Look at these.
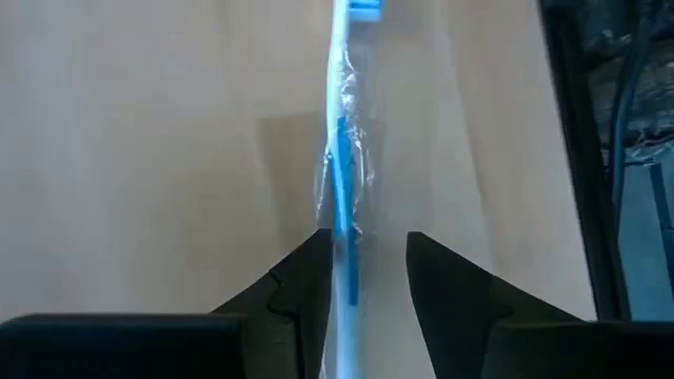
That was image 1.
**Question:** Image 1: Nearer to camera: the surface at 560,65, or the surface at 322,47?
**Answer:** The surface at 322,47.

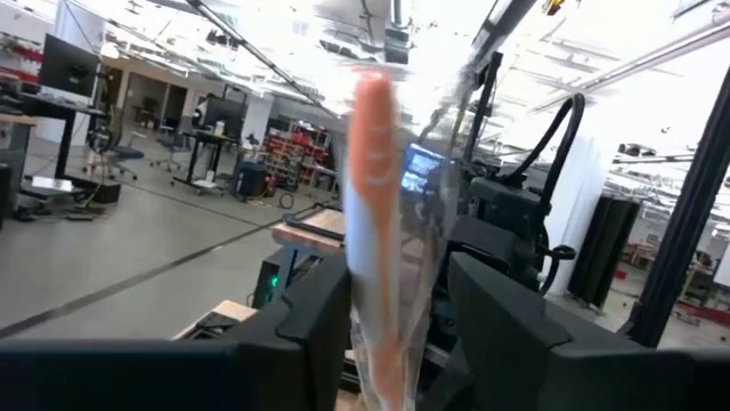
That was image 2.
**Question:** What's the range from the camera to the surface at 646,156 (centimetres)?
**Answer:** Roughly 435.4 cm.

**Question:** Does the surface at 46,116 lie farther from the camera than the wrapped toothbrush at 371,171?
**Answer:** Yes.

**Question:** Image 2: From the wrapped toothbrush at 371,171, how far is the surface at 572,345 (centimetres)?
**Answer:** Roughly 4.7 cm.

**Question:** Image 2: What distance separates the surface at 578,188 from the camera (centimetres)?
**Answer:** Roughly 459.9 cm.

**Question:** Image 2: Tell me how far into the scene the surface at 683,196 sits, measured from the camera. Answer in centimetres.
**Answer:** Roughly 58.2 cm.

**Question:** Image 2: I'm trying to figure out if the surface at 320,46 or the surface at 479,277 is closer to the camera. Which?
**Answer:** The surface at 479,277.

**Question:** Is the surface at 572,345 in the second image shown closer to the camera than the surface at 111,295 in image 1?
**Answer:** Yes.

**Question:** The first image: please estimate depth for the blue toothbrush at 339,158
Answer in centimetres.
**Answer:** Roughly 12.0 cm.

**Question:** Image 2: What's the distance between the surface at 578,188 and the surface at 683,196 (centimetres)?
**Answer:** Roughly 455.3 cm.

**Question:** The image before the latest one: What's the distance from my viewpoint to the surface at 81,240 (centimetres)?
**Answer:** Roughly 9.8 cm.

